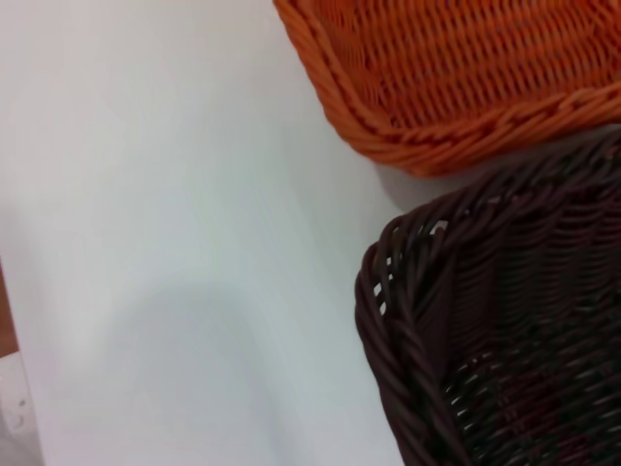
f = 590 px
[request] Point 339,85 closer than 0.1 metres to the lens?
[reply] no
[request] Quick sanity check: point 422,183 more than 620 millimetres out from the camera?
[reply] no
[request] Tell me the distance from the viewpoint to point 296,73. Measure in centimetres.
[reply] roughly 33.1 centimetres
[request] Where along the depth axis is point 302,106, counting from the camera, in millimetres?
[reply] roughly 326 millimetres
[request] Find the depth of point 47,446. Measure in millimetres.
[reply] roughly 293 millimetres
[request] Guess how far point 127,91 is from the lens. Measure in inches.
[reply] roughly 13.1 inches
